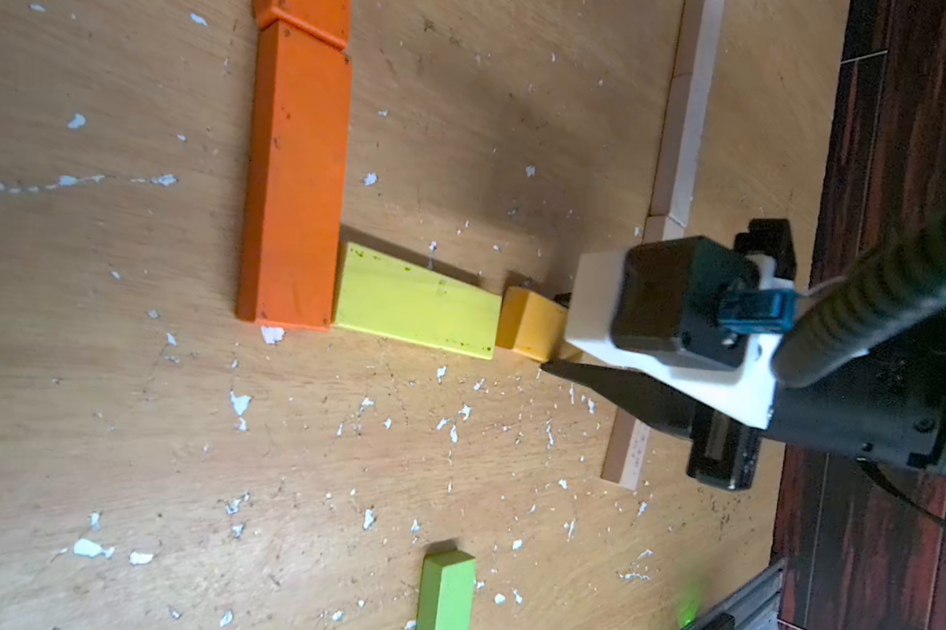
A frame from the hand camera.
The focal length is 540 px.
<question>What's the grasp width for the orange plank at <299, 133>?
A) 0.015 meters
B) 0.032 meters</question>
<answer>B) 0.032 meters</answer>
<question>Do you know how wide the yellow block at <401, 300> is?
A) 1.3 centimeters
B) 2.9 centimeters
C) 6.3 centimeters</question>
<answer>B) 2.9 centimeters</answer>
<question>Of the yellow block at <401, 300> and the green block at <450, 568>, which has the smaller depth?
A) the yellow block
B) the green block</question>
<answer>A) the yellow block</answer>
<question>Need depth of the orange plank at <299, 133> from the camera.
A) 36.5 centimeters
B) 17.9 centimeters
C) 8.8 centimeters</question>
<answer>B) 17.9 centimeters</answer>
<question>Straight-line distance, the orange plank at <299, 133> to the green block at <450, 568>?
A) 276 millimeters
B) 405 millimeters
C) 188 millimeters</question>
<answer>C) 188 millimeters</answer>
